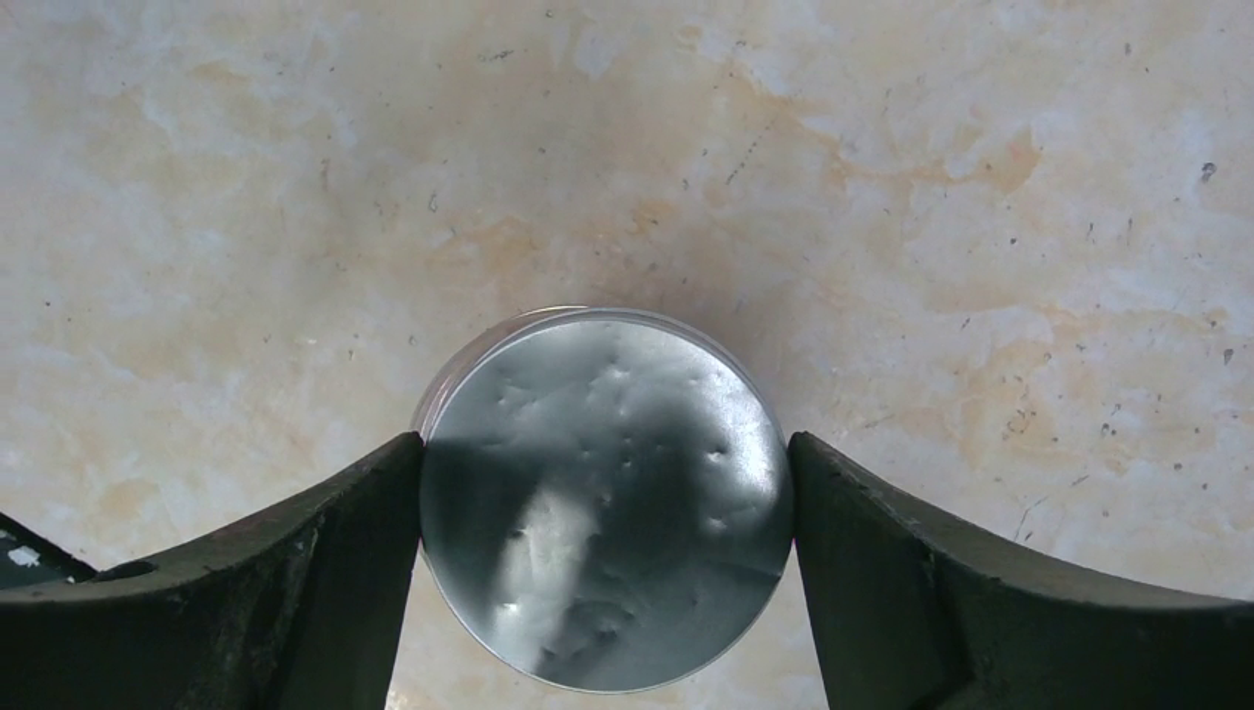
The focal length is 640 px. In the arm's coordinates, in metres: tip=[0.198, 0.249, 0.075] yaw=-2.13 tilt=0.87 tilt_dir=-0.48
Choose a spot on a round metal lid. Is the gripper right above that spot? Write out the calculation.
Round metal lid: at (607, 503)
Spot straight below the gripper: (610, 447)
Offset right in the image ≈ 0.001 m
Offset up in the image ≈ -0.010 m
Image right, in the arm's axes = (cos(yaw), sin(yaw)) = (cos(-2.13), sin(-2.13)) = (-0.531, -0.848)
Image up, in the arm's axes = (-sin(yaw), cos(yaw)) = (0.848, -0.531)
Move = offset right × image right + offset up × image up = 0.001 × (-0.531, -0.848) + (-0.010) × (0.848, -0.531) = (-0.009, 0.004) m
Target = tip + move = (0.198, 0.249) + (-0.009, 0.004) = (0.189, 0.253) m
Length of the move = √((-0.009)² + 0.004²) = 0.010 m
Lined up (within 0.02 m)? 0.010 < 0.02, so yes
